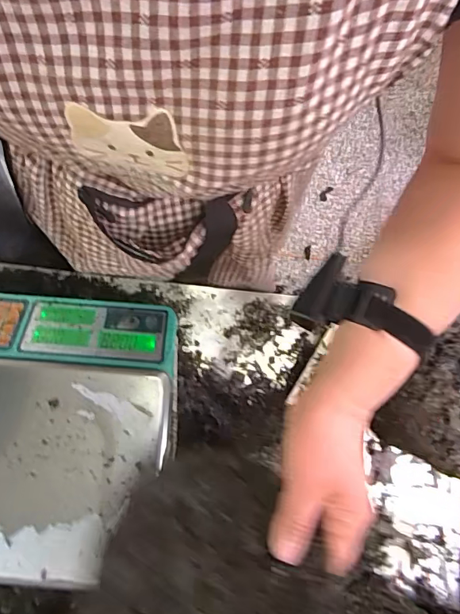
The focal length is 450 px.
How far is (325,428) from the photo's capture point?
37.0cm

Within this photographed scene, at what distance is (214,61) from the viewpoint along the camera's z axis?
19.0 cm

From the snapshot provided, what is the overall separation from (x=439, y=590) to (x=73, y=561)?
502 millimetres

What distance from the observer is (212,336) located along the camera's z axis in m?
0.72

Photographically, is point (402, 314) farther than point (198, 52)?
Yes

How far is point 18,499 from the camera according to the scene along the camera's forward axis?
496 millimetres

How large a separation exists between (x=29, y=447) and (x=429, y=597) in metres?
0.58

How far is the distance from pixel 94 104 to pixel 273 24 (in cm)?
9.2

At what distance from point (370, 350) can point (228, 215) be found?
159 millimetres

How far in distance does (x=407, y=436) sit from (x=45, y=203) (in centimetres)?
49.7

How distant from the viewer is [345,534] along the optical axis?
37.0 cm

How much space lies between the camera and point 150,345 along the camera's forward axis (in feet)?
1.86

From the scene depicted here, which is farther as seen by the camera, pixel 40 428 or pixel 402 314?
pixel 40 428

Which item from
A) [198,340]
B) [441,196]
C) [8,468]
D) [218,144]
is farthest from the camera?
[198,340]

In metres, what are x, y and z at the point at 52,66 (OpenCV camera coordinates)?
(-0.084, -0.114, 0.195)

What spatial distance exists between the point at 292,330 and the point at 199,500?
1.219ft

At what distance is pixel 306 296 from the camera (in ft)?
1.37

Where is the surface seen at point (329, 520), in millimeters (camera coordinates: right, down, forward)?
(69, 155, 370)

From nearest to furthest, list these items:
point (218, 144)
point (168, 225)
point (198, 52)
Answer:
point (198, 52)
point (218, 144)
point (168, 225)

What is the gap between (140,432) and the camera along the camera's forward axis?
513 millimetres

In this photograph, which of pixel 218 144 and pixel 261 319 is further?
pixel 261 319

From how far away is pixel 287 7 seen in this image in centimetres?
17.0

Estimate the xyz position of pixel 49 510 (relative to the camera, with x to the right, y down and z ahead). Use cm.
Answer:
(-19.9, 21.9, 49.8)
